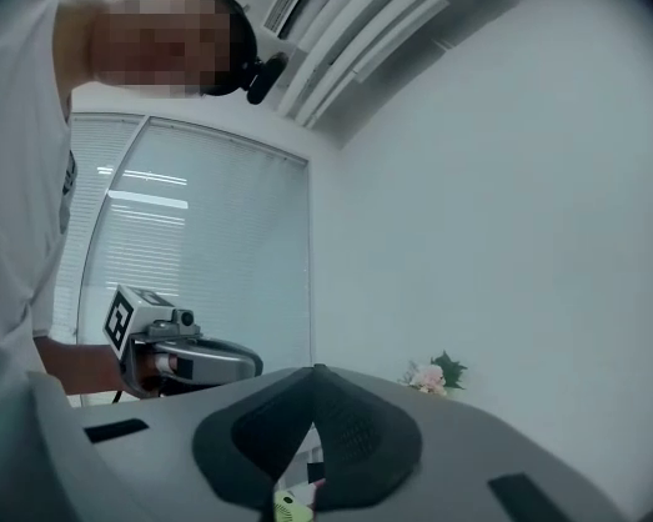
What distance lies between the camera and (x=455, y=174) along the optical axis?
68.9 centimetres

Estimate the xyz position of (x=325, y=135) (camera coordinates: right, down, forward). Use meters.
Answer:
(0.000, -1.037, 1.409)

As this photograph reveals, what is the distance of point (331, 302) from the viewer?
1039mm

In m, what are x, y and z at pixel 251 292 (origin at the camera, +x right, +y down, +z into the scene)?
(-0.351, 0.148, 0.836)

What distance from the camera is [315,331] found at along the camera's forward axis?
945 mm

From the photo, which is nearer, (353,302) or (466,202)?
(466,202)

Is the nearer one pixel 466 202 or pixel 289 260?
pixel 466 202

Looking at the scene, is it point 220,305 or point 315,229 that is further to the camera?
point 315,229

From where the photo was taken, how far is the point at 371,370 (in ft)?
2.86

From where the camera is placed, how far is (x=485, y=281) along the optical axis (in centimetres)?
55.9

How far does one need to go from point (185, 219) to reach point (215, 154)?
43.9 centimetres

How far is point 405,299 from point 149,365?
87.8cm

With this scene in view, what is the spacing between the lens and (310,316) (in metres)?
0.96

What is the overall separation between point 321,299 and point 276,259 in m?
0.32

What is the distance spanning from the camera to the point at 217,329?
0.71m

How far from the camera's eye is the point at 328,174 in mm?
1301

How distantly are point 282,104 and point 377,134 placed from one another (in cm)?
70.8

